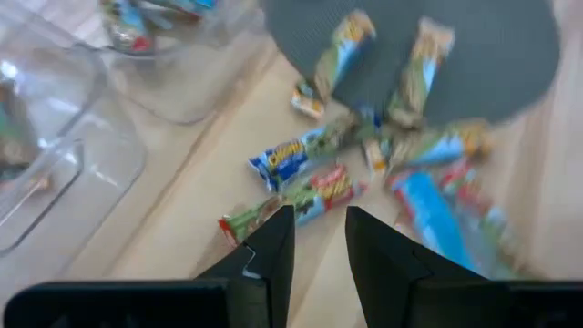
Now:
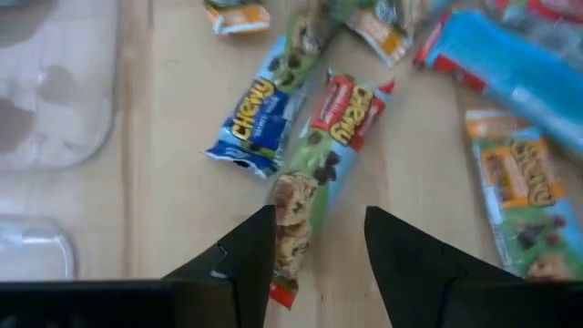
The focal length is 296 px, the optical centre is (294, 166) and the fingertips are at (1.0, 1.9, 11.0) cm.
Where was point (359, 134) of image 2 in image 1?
[332, 200]
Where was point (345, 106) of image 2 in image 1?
[334, 180]
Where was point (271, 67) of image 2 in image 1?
[308, 138]
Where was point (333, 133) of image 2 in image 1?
[319, 190]
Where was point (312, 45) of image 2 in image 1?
[336, 141]
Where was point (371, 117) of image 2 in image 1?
[343, 196]
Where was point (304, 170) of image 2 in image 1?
[292, 199]
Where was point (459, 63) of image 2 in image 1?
[406, 197]
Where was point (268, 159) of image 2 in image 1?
[277, 183]
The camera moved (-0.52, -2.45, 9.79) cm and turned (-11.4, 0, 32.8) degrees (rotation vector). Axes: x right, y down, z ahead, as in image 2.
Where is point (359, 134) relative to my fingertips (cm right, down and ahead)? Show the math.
In image 1: (332, 200)
Lens distortion: small
Corrected for the turn = (332, 200) rotated by (11.4, 0, -32.8) degrees = (328, 118)
Shift in x = 328 - 359 = -31 px
Pixels from centre = 328 - 294 = 34 px
Depth = (focal length * move right - pixels from centre * move ahead) / shift = (296 * (-0.52) - 34 * 9.79) / (-31) = (-153.92 - 332.86) / (-31) = -486.78 / (-31) = 15.7 cm
Right of the camera = (x - centre x) * depth / focal length = (359 - 294) * 15.7 / 296 = 3.4 cm
Down from the camera = (y - centre y) * depth / focal length = (134 - 166) * 15.7 / 296 = -1.7 cm
From the fingertips = (right, down, depth) - fingertips = (3.4, -1.7, 15.7) - (1.0, 1.9, 11.0) = (2.4, -3.6, 4.7) cm
Between the fingers? no
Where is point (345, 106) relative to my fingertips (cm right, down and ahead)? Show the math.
In image 1: (334, 180)
Lens distortion: small
Corrected for the turn = (334, 180) rotated by (11.4, 0, -32.8) degrees = (319, 99)
Shift in x = 319 - 345 = -26 px
Pixels from centre = 319 - 294 = 25 px
Depth = (focal length * move right - pixels from centre * move ahead) / shift = (296 * (-0.52) - 25 * 9.79) / (-26) = (-153.92 - 244.75) / (-26) = -398.67 / (-26) = 15.3 cm
Right of the camera = (x - centre x) * depth / focal length = (345 - 294) * 15.3 / 296 = 2.6 cm
Down from the camera = (y - centre y) * depth / focal length = (106 - 166) * 15.3 / 296 = -3.1 cm
From the fingertips = (right, down, depth) - fingertips = (2.6, -3.1, 15.3) - (1.0, 1.9, 11.0) = (1.6, -5.0, 4.3) cm
Between the fingers? no
